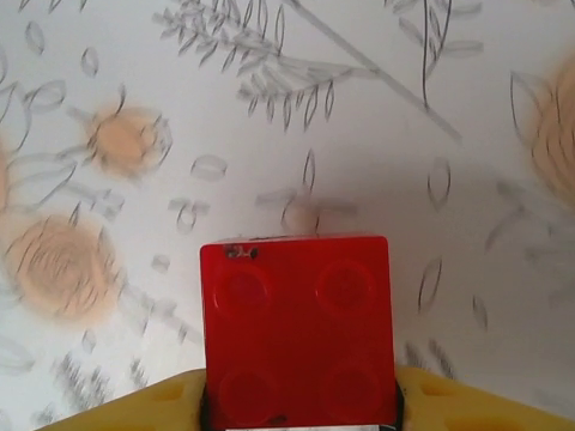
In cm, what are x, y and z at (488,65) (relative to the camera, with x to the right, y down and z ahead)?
(4.6, -3.4, 10.5)

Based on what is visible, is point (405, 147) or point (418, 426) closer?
point (418, 426)

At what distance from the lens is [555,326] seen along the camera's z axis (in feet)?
0.360

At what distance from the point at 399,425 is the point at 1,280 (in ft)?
0.356

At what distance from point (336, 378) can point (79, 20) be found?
0.338ft

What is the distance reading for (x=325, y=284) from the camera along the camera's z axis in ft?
0.252

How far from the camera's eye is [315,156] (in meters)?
0.112

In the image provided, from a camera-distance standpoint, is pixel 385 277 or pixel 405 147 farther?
pixel 405 147

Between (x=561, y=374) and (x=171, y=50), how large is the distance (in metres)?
0.122

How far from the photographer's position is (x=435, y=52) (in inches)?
4.18

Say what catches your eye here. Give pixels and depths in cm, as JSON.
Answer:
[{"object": "red brick", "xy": [295, 333], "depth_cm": 7.7}]

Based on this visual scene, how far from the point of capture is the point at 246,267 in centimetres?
7.9

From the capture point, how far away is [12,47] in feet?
0.388

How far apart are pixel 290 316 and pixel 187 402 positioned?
2.2 centimetres

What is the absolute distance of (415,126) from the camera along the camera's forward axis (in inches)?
4.27

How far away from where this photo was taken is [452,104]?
0.351 feet

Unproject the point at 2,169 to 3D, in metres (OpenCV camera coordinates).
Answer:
(-0.074, -0.012, 0.122)
